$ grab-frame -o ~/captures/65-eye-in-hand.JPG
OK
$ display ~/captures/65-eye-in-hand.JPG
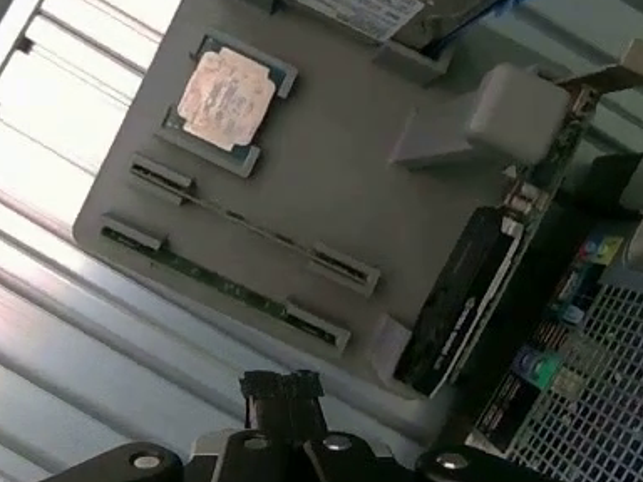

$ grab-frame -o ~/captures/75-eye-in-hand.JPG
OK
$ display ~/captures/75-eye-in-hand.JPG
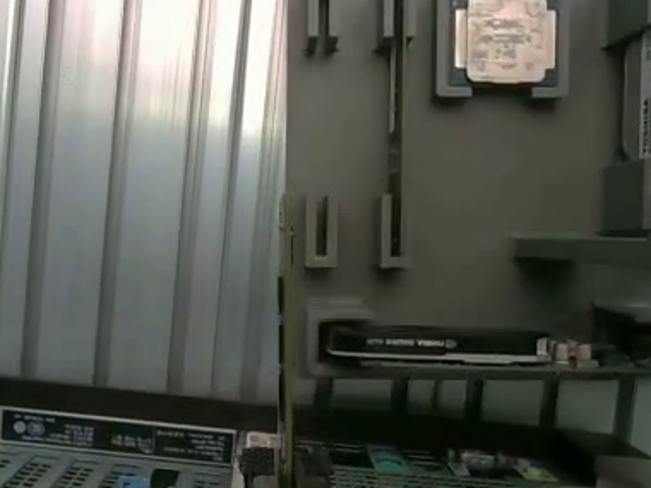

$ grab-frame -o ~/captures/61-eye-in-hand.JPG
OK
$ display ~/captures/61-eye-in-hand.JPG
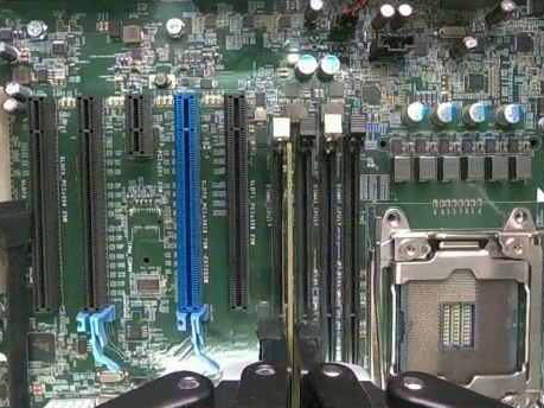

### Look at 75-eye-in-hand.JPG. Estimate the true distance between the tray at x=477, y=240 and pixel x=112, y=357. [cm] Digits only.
20

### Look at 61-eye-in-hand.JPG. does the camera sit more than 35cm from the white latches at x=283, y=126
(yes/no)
No

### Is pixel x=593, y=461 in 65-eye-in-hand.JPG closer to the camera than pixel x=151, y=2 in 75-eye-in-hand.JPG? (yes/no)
Yes

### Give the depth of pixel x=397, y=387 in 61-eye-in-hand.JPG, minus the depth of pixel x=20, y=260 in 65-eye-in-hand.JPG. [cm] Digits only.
-25

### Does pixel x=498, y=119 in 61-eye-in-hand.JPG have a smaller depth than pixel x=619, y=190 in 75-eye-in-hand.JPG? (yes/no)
Yes

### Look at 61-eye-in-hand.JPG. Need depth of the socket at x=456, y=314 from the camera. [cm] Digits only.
21

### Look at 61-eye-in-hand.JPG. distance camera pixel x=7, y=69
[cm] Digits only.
19

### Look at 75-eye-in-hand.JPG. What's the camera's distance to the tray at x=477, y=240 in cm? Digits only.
35

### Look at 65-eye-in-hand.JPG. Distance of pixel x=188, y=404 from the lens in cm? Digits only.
37

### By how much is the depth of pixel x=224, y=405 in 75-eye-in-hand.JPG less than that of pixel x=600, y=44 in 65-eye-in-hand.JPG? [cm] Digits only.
5

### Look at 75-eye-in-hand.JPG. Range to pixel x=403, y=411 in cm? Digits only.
36

